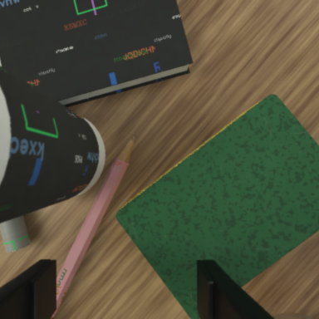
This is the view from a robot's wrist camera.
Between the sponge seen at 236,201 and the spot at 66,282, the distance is 0.117 meters.
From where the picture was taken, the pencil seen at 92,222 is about 0.142 meters away.
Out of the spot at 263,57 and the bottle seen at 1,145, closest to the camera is the bottle seen at 1,145.
